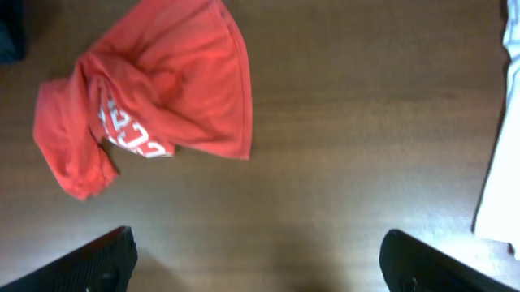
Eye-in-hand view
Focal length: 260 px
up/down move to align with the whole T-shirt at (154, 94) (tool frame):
3.1 centimeters down
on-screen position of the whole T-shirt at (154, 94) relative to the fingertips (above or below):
above
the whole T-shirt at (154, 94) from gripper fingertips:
39.3 centimeters
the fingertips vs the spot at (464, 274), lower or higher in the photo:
higher
